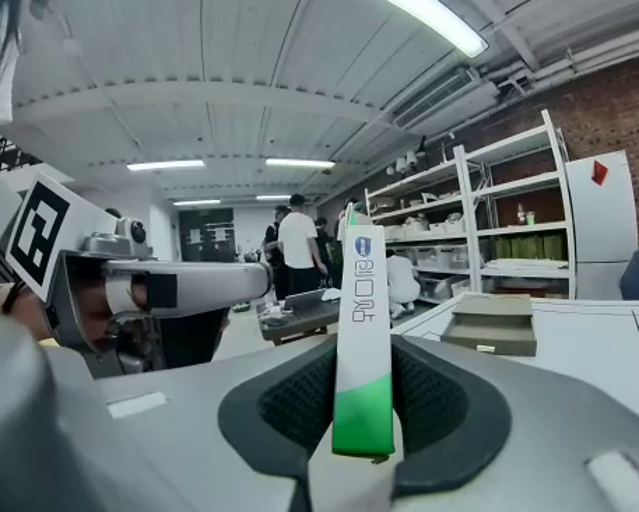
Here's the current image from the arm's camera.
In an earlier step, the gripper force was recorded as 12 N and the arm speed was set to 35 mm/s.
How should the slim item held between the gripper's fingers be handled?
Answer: It should be held with gentle, steady pressure so that the packaging is not crushed.
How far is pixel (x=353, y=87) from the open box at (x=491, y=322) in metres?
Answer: 2.63 meters
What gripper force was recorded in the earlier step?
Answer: 12 N
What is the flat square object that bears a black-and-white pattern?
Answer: A visual marker tag
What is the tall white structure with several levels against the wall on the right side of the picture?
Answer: A shelving unit
